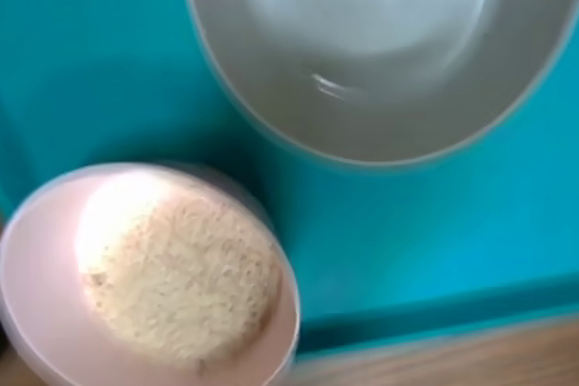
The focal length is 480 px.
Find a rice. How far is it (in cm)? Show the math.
Position in the image: (180, 270)
Edge pixels: (78, 237), (273, 302)
Apparent size = sqrt((273 - 78)^2 + (302 - 237)^2) = 206 px
Actual size: about 9.3 cm
Distance = focal length * actual size / apparent size = 480 * 9.3 / 206 = 21.7 cm
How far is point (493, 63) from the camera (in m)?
0.174
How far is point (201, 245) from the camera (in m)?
0.217
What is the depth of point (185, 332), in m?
0.235
